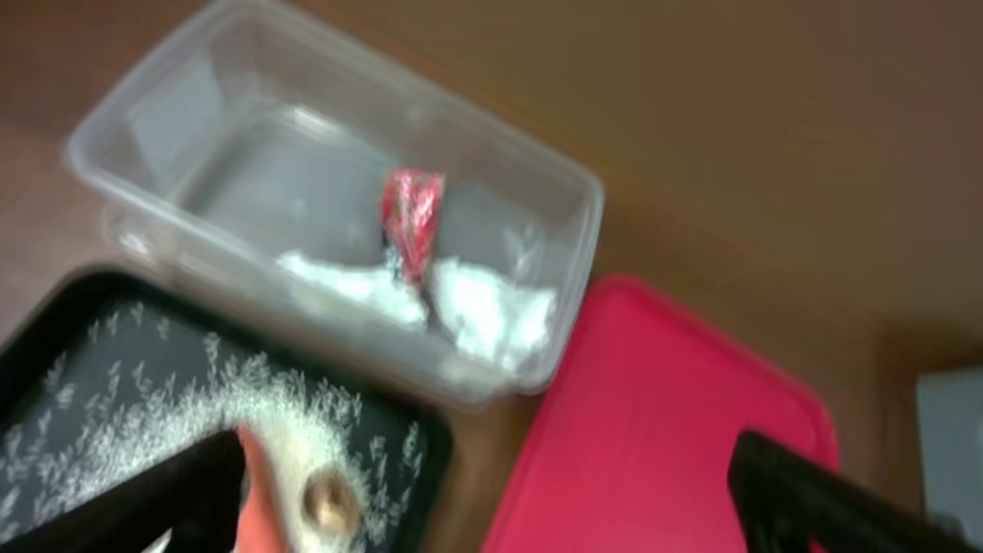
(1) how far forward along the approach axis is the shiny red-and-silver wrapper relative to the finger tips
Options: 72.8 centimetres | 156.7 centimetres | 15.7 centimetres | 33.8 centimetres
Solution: 33.8 centimetres
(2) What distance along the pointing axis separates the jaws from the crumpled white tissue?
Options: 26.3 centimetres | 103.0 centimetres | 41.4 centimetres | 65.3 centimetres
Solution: 26.3 centimetres
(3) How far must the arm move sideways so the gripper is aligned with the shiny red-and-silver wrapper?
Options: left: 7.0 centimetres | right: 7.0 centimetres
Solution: left: 7.0 centimetres
